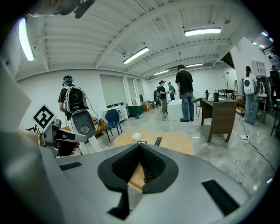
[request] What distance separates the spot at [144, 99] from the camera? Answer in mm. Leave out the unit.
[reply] 5457
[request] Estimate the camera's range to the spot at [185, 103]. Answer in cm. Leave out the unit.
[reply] 172.6
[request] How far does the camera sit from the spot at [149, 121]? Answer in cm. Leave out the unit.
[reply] 256.6
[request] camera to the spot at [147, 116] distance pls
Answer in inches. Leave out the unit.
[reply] 131.8
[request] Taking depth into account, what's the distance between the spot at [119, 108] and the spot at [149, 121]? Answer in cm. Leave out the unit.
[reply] 143.4
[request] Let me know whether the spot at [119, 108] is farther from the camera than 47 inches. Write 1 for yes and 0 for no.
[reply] 1
